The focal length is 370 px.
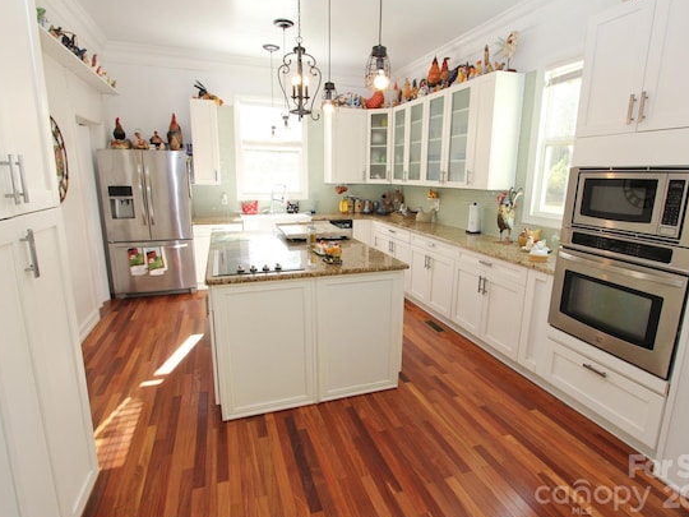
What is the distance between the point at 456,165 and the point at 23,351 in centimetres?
354

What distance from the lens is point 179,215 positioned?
433 centimetres

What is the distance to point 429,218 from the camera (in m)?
4.64

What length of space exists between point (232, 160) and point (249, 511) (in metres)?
4.21

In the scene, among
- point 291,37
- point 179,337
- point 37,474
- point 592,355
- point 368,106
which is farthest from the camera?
point 368,106

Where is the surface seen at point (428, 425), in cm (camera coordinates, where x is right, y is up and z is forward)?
(50, -100, 222)

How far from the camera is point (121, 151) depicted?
4.01 m

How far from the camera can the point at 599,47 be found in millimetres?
2024

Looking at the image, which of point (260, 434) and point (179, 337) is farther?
point (179, 337)

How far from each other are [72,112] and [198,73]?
5.81ft

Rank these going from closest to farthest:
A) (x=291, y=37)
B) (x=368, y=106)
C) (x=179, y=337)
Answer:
(x=179, y=337)
(x=291, y=37)
(x=368, y=106)

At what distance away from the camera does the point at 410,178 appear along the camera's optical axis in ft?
15.0

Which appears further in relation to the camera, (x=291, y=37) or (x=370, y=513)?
(x=291, y=37)

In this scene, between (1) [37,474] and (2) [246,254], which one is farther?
(2) [246,254]

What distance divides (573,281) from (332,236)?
1.74 meters

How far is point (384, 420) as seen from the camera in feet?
7.45

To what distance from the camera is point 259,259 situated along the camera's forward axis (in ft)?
8.21

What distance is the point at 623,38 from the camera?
1900 millimetres

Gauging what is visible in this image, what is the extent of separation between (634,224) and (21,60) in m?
2.67

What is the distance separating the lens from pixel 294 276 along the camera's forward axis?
219 centimetres

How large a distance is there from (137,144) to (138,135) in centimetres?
10

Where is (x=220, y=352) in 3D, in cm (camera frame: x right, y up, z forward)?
(-72, -55, 219)

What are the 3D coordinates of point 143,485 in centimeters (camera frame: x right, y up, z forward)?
(-96, -109, 181)
